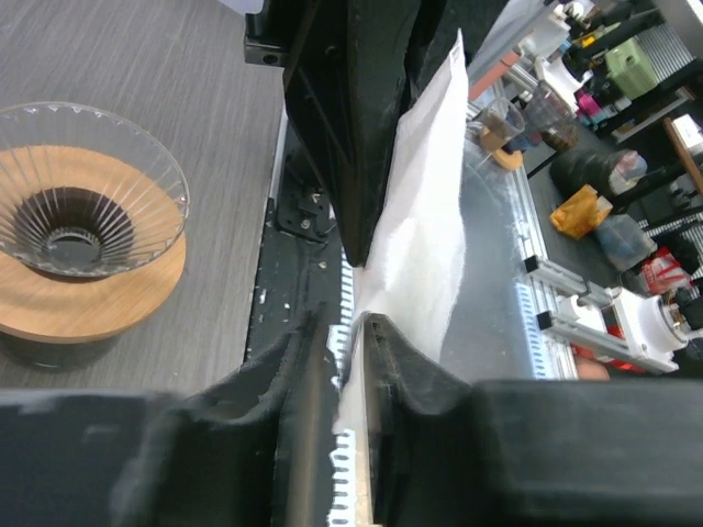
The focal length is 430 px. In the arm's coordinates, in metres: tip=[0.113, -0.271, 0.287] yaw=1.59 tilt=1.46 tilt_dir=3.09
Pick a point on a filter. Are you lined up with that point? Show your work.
Filter: pixel (423, 220)
Going straight down, the gripper lands at: (162, 441)
Gap right in the image ≈ 0.009 m
Gap up in the image ≈ 0.024 m
Image right, in the arm's axes = (cos(yaw), sin(yaw)) = (cos(1.59), sin(1.59)) = (-0.019, 1.000)
Image up, in the arm's axes = (-sin(yaw), cos(yaw)) = (-1.000, -0.019)
Move = gap right × image right + gap up × image up = 0.009 × (-0.019, 1.000) + 0.024 × (-1.000, -0.019) = (-0.024, 0.009) m
Goal = tip + move = (0.113, -0.271) + (-0.024, 0.009) = (0.089, -0.262) m
Length of the move = √((-0.024)² + 0.009²) = 0.026 m
Lined up (within 0.02 m)? 0.026 ≥ 0.02, so no
